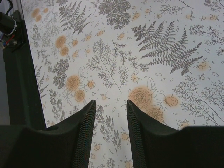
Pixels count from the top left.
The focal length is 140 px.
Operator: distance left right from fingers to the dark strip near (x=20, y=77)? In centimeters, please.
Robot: Approximately 28.8 centimetres to the left.
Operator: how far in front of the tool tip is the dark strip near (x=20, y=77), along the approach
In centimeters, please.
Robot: I'd say 21.4 centimetres.
